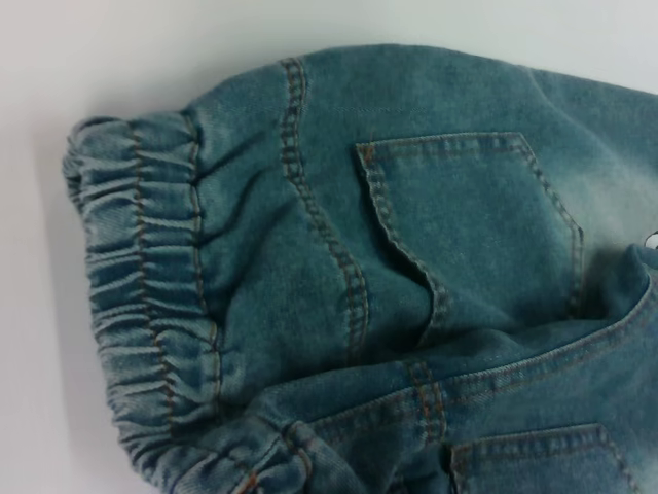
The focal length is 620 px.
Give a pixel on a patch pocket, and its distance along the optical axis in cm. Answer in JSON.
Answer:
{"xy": [472, 216], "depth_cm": 30.9}

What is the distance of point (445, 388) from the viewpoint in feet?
0.788

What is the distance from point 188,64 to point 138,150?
2.52 inches

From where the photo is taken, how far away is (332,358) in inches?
9.41

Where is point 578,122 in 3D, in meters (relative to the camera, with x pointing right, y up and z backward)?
(0.149, 0.074, -0.368)

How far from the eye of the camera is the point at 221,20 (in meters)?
0.267

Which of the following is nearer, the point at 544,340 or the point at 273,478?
the point at 273,478

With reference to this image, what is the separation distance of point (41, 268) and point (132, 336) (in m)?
0.038

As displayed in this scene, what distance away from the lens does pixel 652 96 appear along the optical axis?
419 mm

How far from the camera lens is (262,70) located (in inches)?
9.59

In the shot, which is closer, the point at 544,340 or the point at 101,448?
the point at 101,448

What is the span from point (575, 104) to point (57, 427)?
32.2 cm

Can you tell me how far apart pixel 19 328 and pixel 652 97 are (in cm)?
40.3

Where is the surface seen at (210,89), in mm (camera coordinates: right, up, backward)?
(-45, 66, -256)

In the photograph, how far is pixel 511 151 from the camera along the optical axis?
0.328 metres

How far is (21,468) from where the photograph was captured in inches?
7.55

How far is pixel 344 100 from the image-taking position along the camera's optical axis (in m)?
0.272

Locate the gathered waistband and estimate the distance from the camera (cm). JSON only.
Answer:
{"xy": [143, 277], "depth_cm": 20.8}
